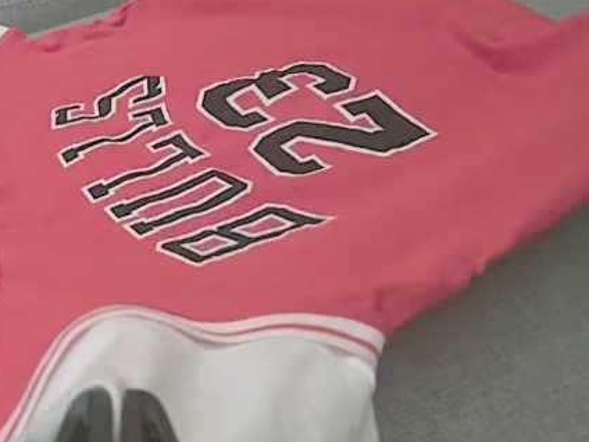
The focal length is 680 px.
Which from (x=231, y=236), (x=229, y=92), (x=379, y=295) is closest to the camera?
(x=379, y=295)

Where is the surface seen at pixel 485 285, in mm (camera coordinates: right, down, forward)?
(74, 27, 295)

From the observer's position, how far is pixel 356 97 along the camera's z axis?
0.370m

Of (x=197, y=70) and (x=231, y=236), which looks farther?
(x=197, y=70)

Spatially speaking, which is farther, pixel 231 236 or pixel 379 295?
pixel 231 236

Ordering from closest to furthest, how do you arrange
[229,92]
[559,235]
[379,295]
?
1. [379,295]
2. [559,235]
3. [229,92]

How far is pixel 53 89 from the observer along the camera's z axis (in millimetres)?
370

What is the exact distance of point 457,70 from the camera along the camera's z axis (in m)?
0.404

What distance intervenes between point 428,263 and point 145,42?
0.244 metres

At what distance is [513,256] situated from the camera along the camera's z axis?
31.0cm

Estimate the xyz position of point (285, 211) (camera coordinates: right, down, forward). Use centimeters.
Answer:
(-0.4, -0.4, 30.1)

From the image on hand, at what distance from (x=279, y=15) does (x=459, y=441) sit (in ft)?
0.944

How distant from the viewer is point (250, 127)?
1.145ft

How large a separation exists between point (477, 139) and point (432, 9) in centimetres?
14.5

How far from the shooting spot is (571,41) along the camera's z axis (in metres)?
0.388

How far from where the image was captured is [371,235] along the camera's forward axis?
10.74 inches

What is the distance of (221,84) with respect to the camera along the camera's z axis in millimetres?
373

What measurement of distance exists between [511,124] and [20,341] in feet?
0.742

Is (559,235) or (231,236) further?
(559,235)

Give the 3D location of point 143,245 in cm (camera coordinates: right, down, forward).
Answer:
(-6.0, 0.9, 27.7)

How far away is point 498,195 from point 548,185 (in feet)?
0.057

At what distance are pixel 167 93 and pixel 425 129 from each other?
0.128 metres

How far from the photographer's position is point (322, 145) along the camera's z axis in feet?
1.120
